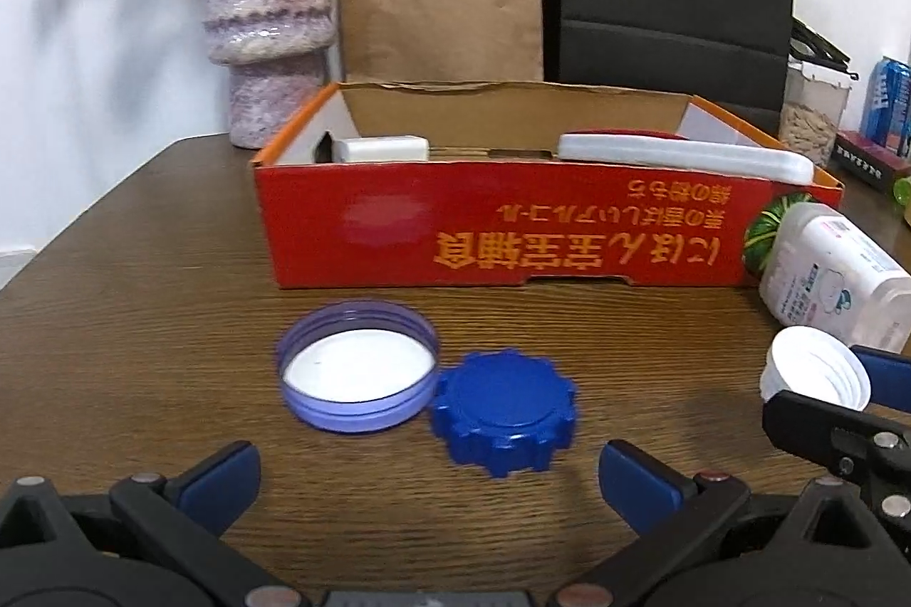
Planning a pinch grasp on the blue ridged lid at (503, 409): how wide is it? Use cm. 5.0 cm
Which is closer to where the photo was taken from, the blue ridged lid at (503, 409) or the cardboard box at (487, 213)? The blue ridged lid
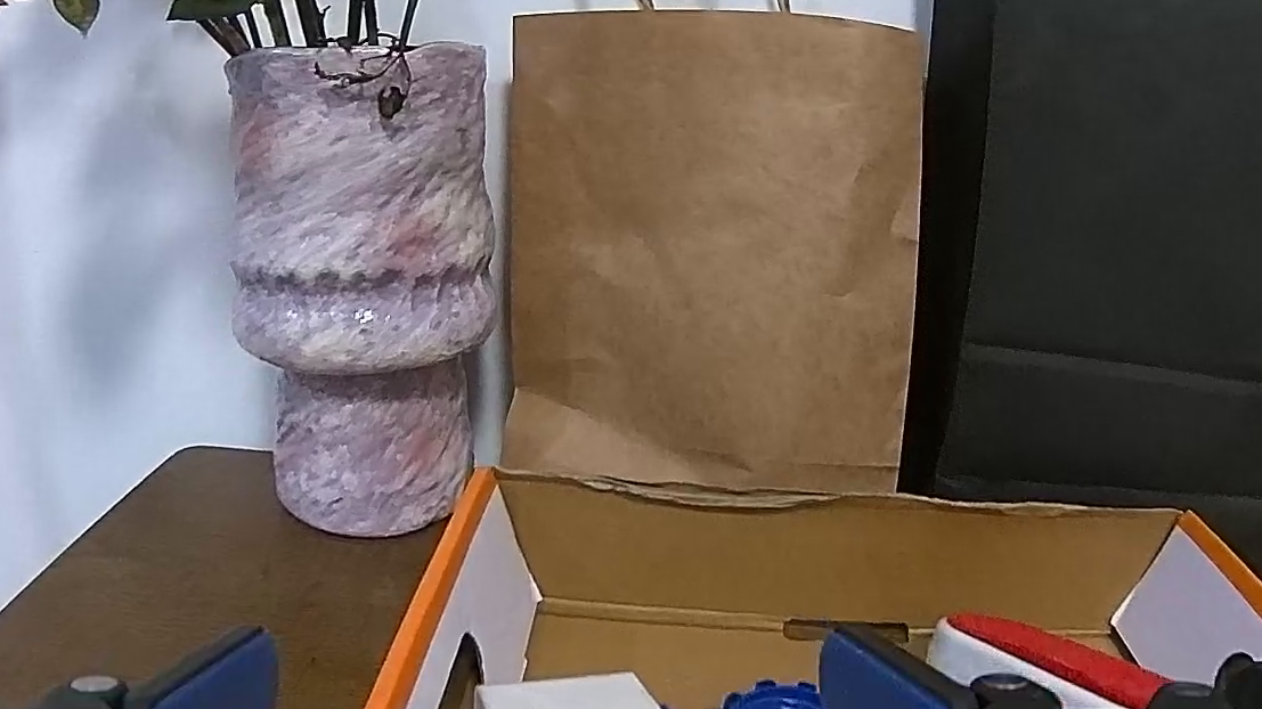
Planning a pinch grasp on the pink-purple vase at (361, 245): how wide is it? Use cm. 12.1 cm
